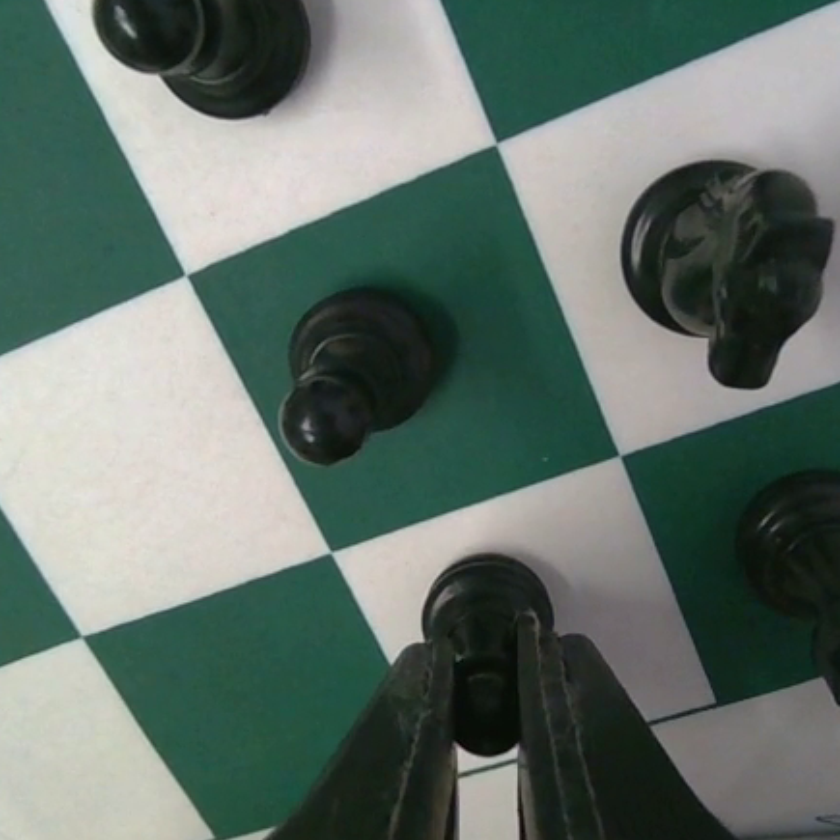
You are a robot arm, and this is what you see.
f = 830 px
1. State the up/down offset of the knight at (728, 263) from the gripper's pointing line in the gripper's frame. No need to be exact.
Estimate: 2 inches up.
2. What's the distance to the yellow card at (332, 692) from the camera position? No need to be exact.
I can't see the yellow card here.
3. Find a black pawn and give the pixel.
(489, 607)
